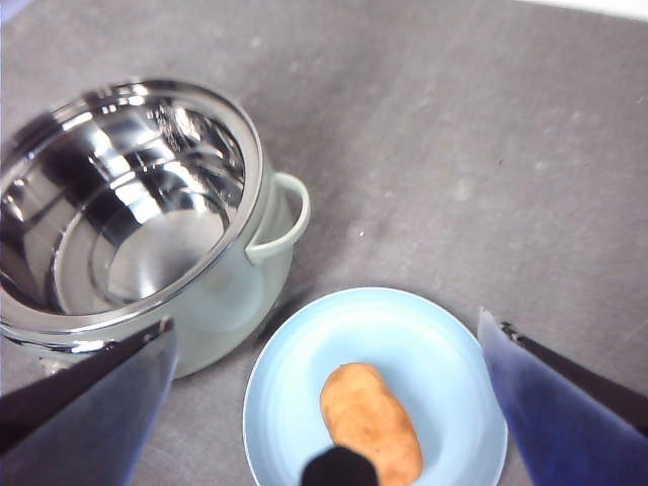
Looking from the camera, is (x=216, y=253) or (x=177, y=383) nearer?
(x=177, y=383)

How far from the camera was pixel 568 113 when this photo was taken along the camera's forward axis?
505 millimetres

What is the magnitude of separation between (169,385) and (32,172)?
381mm

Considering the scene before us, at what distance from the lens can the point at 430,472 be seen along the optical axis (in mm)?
338

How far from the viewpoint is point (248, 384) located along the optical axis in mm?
365

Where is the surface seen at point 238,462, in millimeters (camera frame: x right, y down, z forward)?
(-74, 174, 361)

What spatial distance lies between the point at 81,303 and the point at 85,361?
36.6 centimetres

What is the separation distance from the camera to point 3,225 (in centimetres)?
36.3

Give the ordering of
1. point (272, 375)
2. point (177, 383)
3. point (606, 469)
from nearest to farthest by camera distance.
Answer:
point (606, 469) < point (177, 383) < point (272, 375)

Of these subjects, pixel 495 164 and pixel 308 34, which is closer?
pixel 495 164

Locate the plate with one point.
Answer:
(425,335)

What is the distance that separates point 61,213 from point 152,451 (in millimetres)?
404

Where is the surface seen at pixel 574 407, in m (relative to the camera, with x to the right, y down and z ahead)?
(0.039, 0.027, 0.074)

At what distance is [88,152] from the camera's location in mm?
417

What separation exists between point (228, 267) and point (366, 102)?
0.321 m

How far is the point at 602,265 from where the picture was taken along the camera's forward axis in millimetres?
410

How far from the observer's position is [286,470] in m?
0.345

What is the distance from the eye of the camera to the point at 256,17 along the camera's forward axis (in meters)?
0.664
